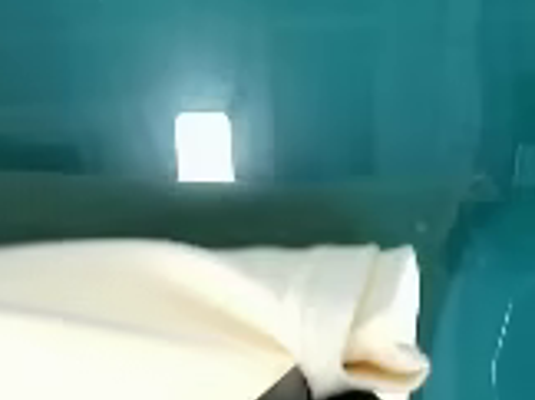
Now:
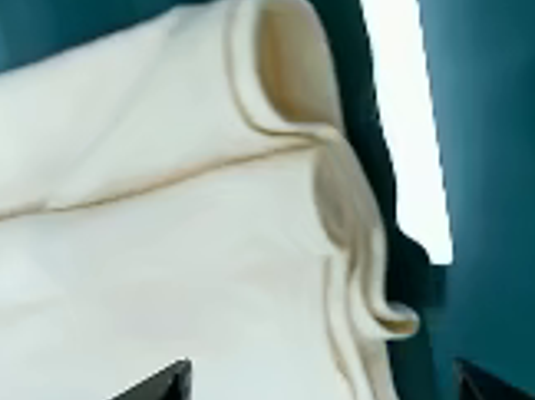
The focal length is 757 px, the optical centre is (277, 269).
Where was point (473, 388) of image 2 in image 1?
on the gripper
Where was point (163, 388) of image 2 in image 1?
on the gripper
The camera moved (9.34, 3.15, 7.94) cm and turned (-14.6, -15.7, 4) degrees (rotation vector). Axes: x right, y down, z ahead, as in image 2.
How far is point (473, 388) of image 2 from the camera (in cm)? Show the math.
In image 1: it moves with the camera, so can't triangulate
Depth ≈ 14.7 cm
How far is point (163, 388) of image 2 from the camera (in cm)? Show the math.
In image 1: it moves with the camera, so can't triangulate
Depth ≈ 15.1 cm
